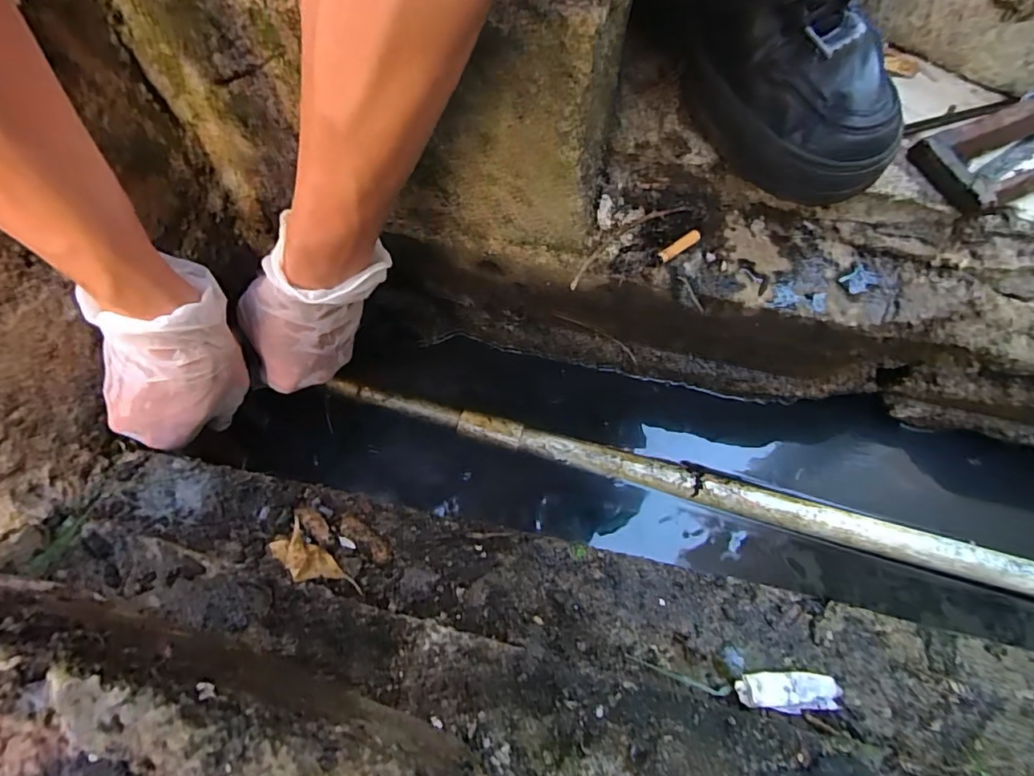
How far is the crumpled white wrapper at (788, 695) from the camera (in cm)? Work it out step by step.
Endpoints: (736, 692), (842, 692)
Physical size ≈ 5.0 cm
Size in pixels = 842 − 736 = 106 px
Focal length ≈ 550 px
Depth = focal length × physical size ÷ size in pixels = 550 × 5.0 ÷ 106 = 25.9 cm
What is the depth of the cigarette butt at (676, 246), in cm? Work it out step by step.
Endpoints: (659, 259), (700, 232)
Physical size ≈ 3.1 cm
Size in pixels = √((700 − 659)² + (259 − 232)²) = 49 px
Depth = focal length × physical size ÷ size in pixels = 550 × 3.1 ÷ 49 = 34.8 cm
